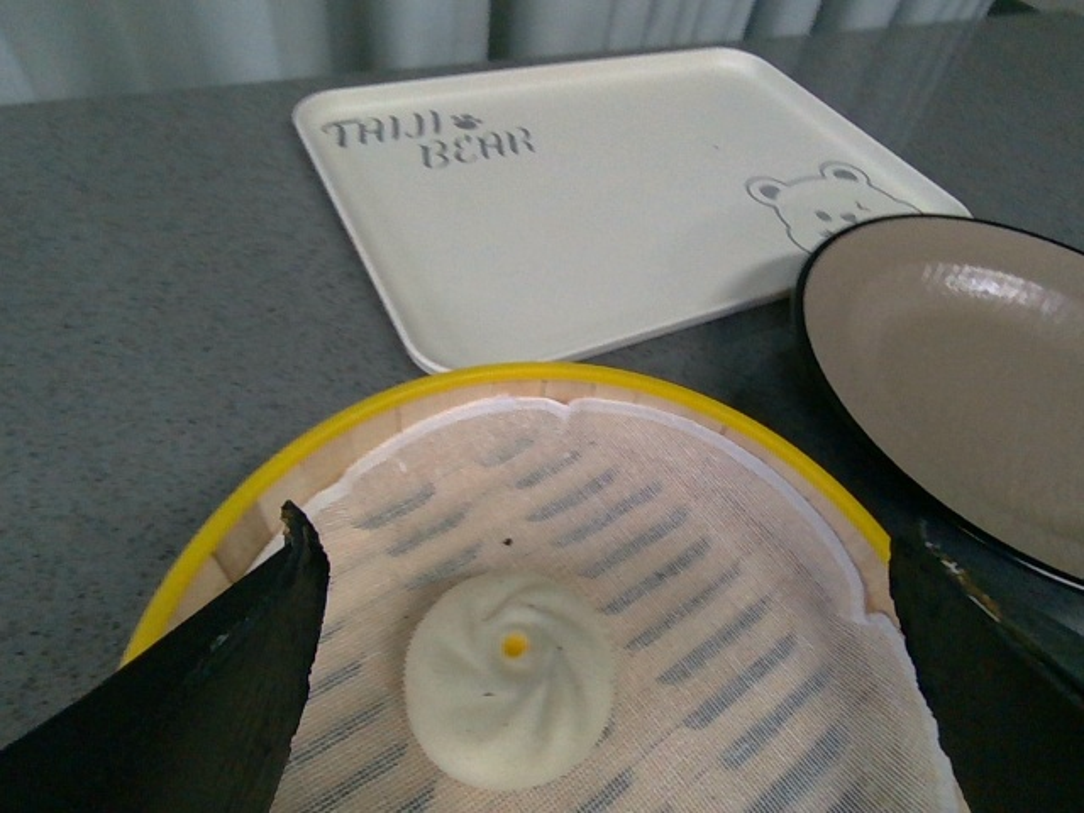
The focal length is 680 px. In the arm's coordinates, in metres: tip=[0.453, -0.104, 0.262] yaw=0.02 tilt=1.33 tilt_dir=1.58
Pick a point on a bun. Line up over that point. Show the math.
Bun: at (510, 678)
Spot straight below the gripper: (557, 783)
Error right in the picture ≈ -0.013 m
Error up in the picture ≈ 0.020 m
Picture right, in the arm's axes = (cos(yaw), sin(yaw)) = (cos(0.02), sin(0.02)) = (1.000, 0.020)
Picture up, in the arm's axes = (-sin(yaw), cos(yaw)) = (-0.020, 1.000)
Move = error right · picture right + error up · picture up = -0.013 · (1.000, 0.020) + 0.020 · (-0.020, 1.000) = (-0.013, 0.020) m
Target = tip + move = (0.453, -0.104) + (-0.013, 0.020) = (0.440, -0.084) m
Length of the move = √((-0.013)² + 0.020²) = 0.024 m
Lined up before the move (within 0.02 m)? 0.024 ≥ 0.02, so no
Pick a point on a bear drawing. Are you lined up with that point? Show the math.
Bear drawing: at (832, 202)
Spot straight below the gripper: (557, 783)
Error right in the picture ≈ 0.188 m
Error up in the picture ≈ 0.360 m
Picture right, in the arm's axes = (cos(yaw), sin(yaw)) = (cos(0.02), sin(0.02)) = (1.000, 0.020)
Picture up, in the arm's axes = (-sin(yaw), cos(yaw)) = (-0.020, 1.000)
Move = error right · picture right + error up · picture up = 0.188 · (1.000, 0.020) + 0.360 · (-0.020, 1.000) = (0.181, 0.364) m
Target = tip + move = (0.453, -0.104) + (0.181, 0.364) = (0.634, 0.260) m
Length of the move = √(0.181² + 0.364²) = 0.407 m
Lined up (within 0.02 m)? 0.407 ≥ 0.02, so no
